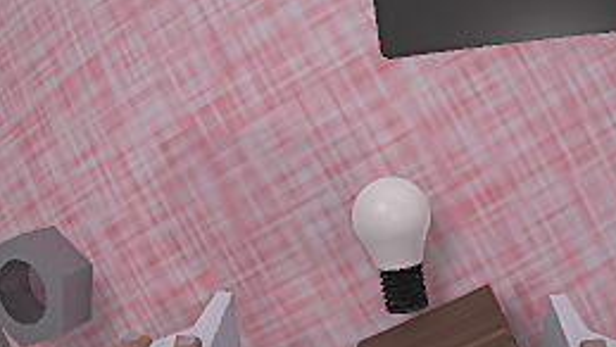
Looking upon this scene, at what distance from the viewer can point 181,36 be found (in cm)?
19.9

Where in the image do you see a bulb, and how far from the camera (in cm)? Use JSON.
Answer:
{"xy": [396, 238], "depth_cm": 16.6}

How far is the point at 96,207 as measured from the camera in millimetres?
210

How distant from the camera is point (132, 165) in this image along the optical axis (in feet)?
0.675

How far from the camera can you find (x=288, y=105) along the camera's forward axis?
0.632ft

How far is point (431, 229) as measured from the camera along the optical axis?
18.6 centimetres

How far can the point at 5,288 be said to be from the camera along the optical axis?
0.204 m

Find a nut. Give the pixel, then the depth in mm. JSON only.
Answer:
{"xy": [20, 295], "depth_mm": 211}

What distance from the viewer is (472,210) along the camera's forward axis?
0.600ft

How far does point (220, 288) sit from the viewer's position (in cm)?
20.2
